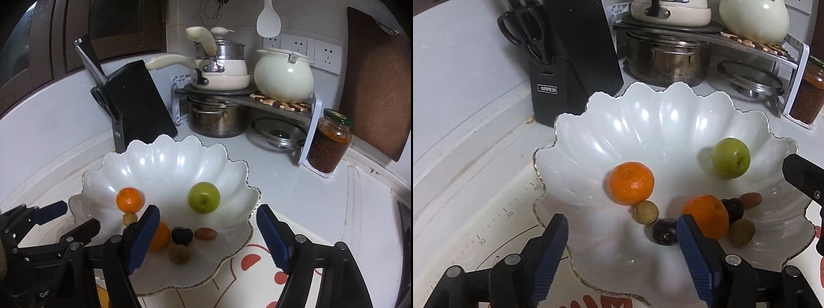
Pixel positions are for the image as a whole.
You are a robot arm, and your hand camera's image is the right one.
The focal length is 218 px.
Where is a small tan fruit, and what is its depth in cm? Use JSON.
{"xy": [645, 212], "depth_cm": 20.0}
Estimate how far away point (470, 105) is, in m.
0.267
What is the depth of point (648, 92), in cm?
29.2
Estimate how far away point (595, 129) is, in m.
0.266
